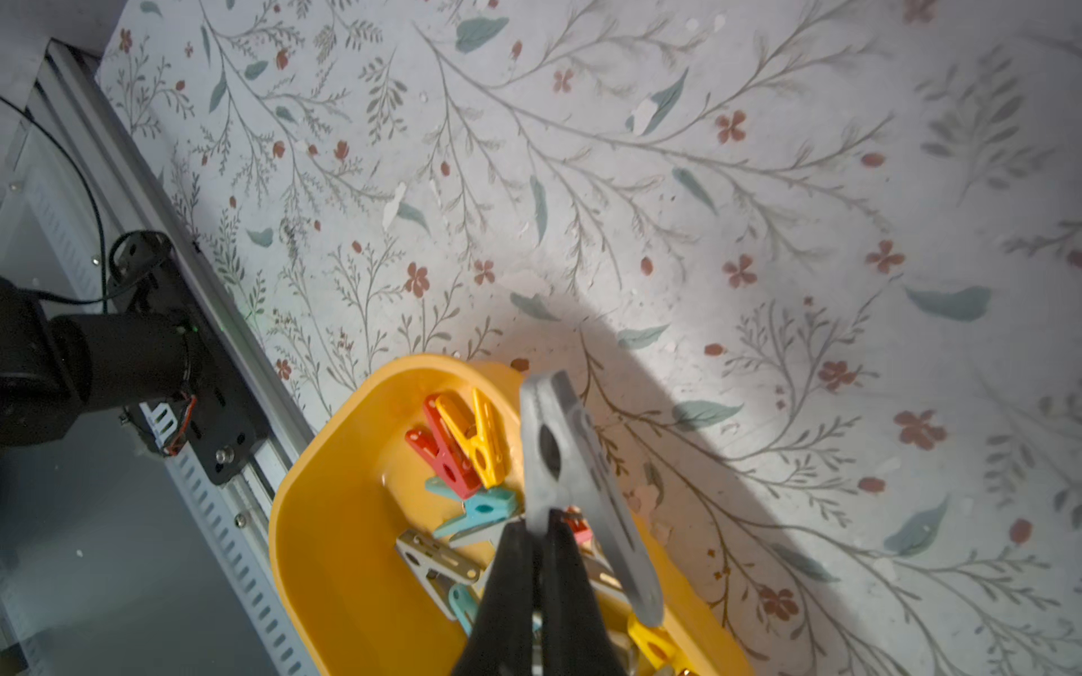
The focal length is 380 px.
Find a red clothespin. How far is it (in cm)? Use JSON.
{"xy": [434, 444], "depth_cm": 23.0}
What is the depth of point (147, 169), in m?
0.319
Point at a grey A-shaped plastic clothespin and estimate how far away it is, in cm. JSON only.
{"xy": [576, 468], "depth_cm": 8.7}
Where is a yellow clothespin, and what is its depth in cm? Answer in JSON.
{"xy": [475, 435], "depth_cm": 21.6}
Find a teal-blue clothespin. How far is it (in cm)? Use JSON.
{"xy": [493, 505], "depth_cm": 20.7}
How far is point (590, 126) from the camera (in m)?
0.198
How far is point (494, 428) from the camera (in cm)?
21.6
